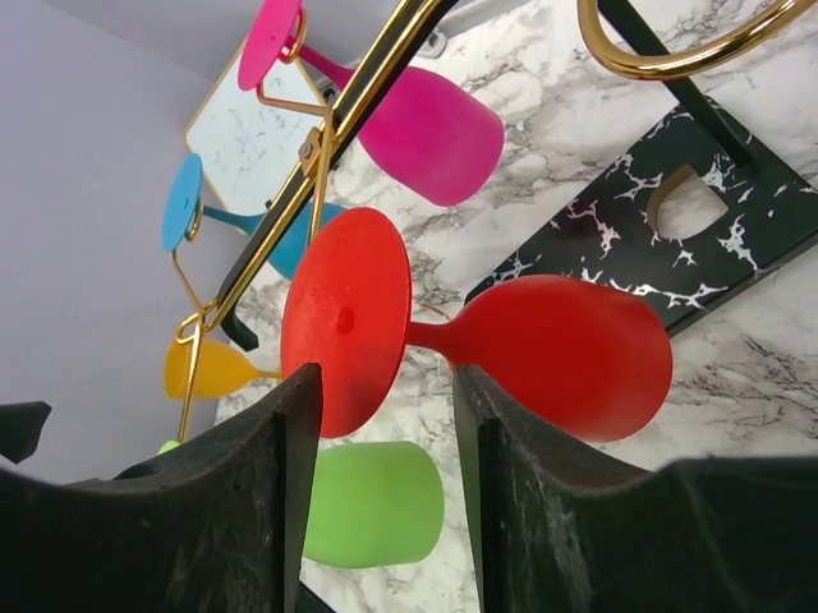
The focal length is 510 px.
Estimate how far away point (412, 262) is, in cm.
59.2
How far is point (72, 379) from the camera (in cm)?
79.2
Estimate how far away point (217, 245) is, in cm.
93.9
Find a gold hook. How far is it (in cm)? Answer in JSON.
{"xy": [671, 67], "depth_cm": 9.7}
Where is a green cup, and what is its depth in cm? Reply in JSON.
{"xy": [376, 507], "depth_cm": 30.6}
